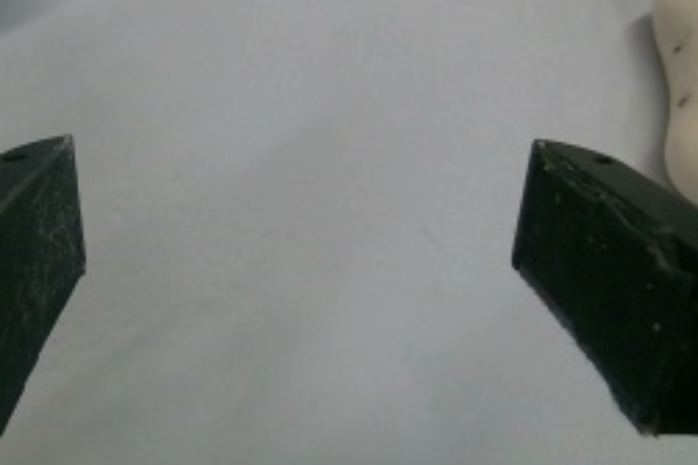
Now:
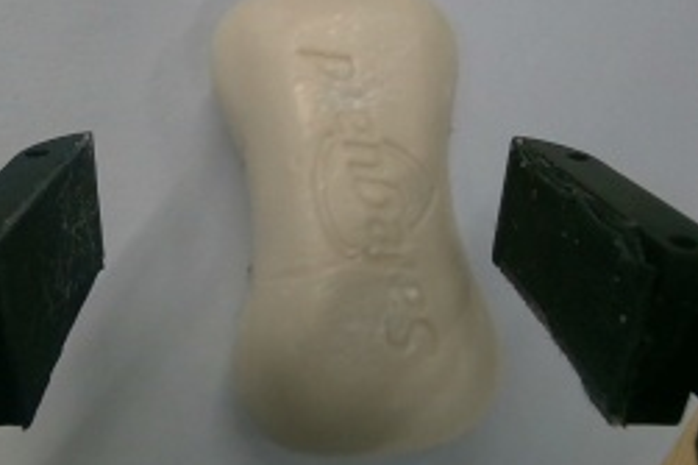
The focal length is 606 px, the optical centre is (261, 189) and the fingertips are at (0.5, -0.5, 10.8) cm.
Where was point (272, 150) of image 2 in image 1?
out of view
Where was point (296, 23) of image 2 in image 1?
out of view
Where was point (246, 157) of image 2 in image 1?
[684, 43]
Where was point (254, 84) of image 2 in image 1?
out of view
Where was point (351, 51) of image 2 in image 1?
out of view
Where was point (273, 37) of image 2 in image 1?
out of view
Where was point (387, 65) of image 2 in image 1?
out of view
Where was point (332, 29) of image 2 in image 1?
out of view
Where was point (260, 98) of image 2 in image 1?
out of view
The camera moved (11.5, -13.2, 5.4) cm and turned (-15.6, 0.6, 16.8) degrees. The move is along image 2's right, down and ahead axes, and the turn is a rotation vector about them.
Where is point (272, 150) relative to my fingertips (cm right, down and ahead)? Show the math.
In image 1: out of view, so can't triangulate
Depth by eye ≈ 11.3 cm
Right of the camera = (x - centre x) × depth / focal length = (272 - 261) × 11.3 / 606 = 0.2 cm
Down from the camera = (y - centre y) × depth / focal length = (150 - 189) × 11.3 / 606 = -0.7 cm
From the fingertips = (right, down, depth) - fingertips = (0.2, -0.7, 11.3) - (0.5, -0.5, 10.8) = (-0.3, -0.2, 0.5) cm
Between the fingers? maybe
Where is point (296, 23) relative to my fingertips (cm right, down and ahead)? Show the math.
In image 1: out of view, so can't triangulate
Depth by eye ≈ 11.5 cm
Right of the camera = (x - centre x) × depth / focal length = (296 - 261) × 11.5 / 606 = 0.7 cm
Down from the camera = (y - centre y) × depth / focal length = (23 - 189) × 11.5 / 606 = -3.2 cm
From the fingertips = (right, down, depth) - fingertips = (0.7, -3.2, 11.5) - (0.5, -0.5, 10.8) = (0.2, -2.7, 0.7) cm
Between the fingers? no
